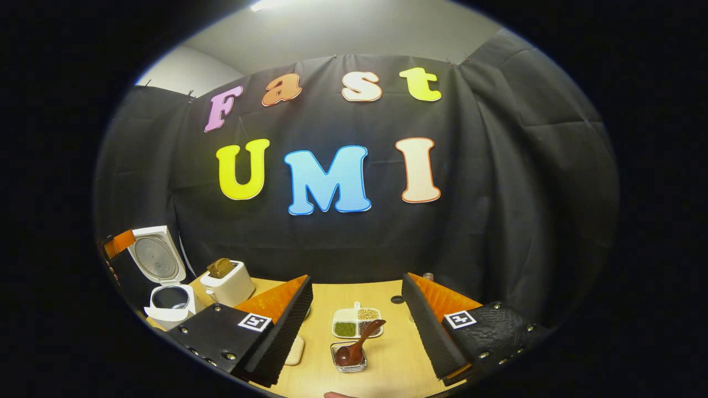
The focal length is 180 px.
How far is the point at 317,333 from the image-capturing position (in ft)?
1.299

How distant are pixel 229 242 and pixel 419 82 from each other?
4.410ft

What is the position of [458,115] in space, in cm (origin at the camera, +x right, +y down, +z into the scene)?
(49.7, -47.6, 64.9)

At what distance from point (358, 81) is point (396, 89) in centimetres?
18.7

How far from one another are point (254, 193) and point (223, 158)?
264 mm

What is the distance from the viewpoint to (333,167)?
707mm

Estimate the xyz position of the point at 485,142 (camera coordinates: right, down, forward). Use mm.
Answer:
(595, -309, 605)

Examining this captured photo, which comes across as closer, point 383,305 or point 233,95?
point 383,305

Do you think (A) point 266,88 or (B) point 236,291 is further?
(A) point 266,88

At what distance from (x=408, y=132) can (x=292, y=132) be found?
1.650 ft

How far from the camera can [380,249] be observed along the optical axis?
73.0cm

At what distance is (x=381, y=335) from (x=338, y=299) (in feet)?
0.817

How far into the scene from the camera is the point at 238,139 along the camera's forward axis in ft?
2.203

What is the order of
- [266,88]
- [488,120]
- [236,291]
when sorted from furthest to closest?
[266,88], [488,120], [236,291]

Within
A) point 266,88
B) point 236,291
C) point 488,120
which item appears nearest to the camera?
point 236,291

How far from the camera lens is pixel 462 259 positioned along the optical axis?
2.196 ft

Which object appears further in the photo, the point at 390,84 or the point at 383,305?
the point at 390,84

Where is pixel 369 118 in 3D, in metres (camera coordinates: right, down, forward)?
(0.064, -0.410, 0.686)

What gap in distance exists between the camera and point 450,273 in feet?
2.273

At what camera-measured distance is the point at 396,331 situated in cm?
38.6

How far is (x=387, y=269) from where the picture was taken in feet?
2.417

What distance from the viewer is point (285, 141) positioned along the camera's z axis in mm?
695

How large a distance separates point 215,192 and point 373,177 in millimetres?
759
